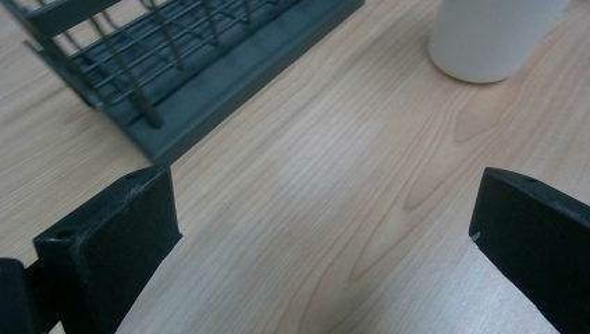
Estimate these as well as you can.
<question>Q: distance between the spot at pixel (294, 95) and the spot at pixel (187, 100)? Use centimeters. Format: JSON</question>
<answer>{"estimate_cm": 7.4}</answer>
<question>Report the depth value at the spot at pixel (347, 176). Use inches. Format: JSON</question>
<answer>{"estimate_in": 7.1}</answer>
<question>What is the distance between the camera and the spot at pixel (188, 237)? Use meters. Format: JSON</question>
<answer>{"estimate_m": 0.168}</answer>
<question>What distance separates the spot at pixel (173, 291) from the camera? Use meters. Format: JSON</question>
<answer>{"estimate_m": 0.153}</answer>
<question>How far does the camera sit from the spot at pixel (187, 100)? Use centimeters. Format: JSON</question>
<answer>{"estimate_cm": 19.8}</answer>
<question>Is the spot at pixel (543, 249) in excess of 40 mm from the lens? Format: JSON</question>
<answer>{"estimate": true}</answer>
